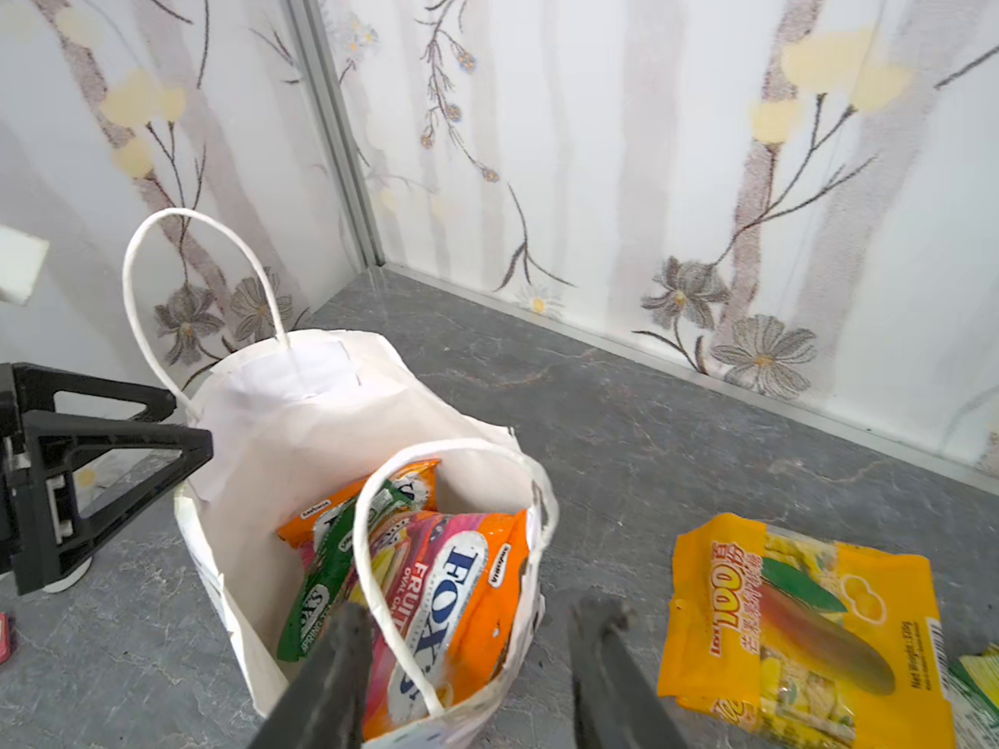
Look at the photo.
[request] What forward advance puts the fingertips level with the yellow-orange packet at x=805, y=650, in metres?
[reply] 0.157
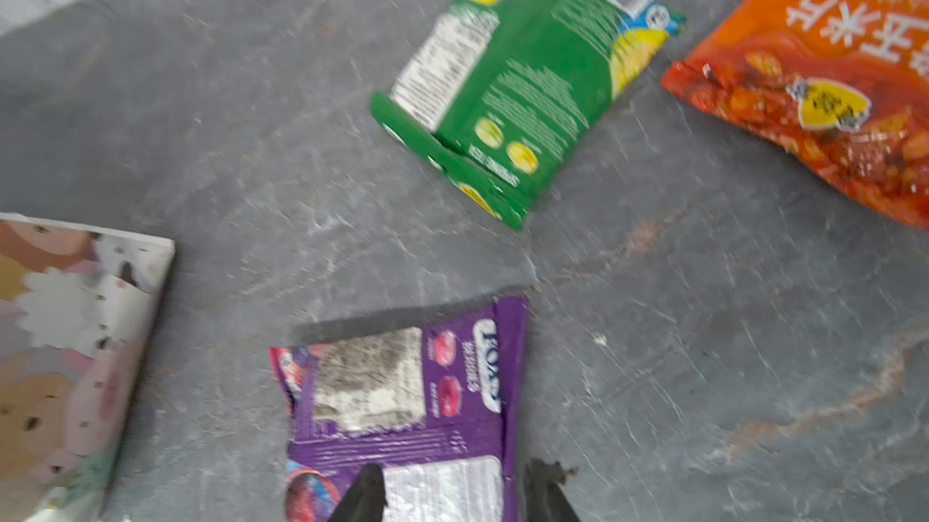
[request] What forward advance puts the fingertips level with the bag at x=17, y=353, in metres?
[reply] 0.103
